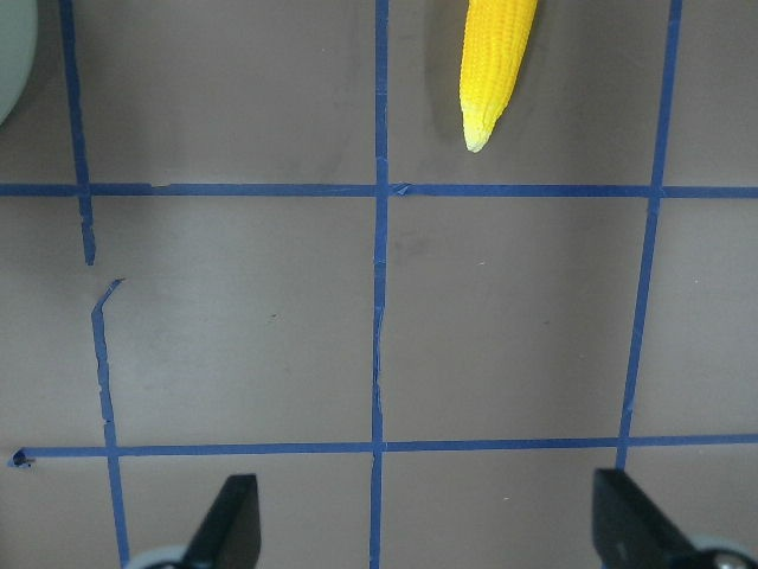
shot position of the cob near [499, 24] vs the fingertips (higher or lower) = Higher
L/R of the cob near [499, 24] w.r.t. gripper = Right
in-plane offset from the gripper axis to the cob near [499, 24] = 7 cm right, 22 cm up
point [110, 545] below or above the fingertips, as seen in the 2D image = Below
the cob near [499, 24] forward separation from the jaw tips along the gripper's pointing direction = 27 cm
